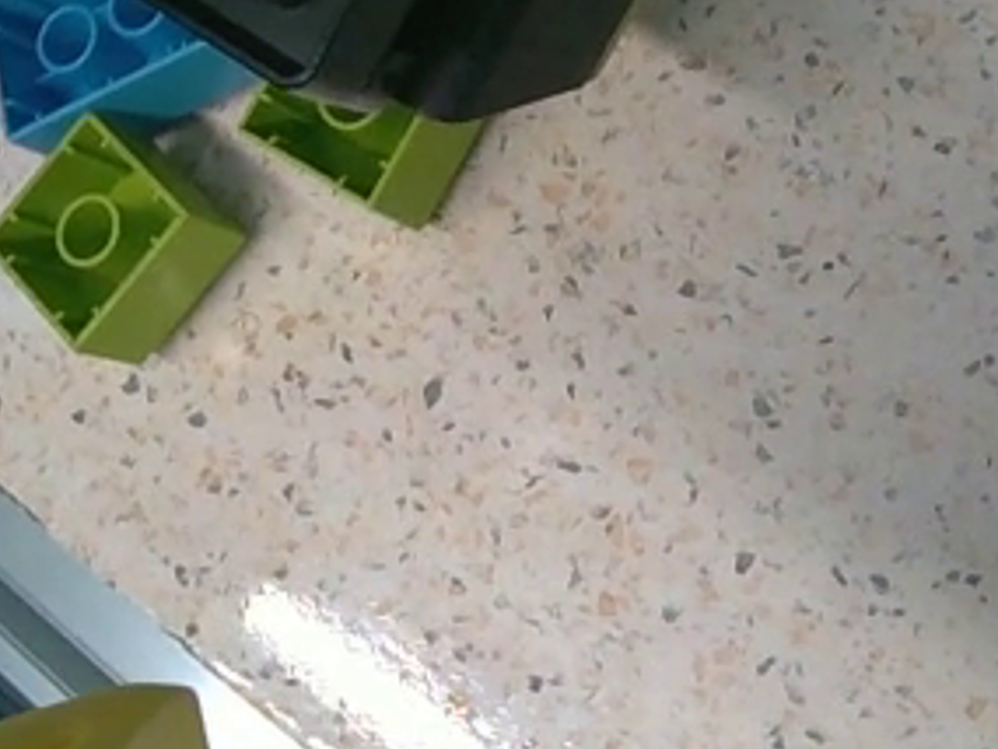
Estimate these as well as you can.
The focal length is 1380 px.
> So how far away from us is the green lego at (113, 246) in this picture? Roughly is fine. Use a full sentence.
In camera coordinates, the green lego at (113, 246) has a depth of 0.24 metres.
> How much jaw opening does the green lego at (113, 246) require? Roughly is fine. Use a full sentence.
The green lego at (113, 246) is approximately 0.04 metres in width.
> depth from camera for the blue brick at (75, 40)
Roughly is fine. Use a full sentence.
From the look of it, the blue brick at (75, 40) is 0.26 metres from the camera.
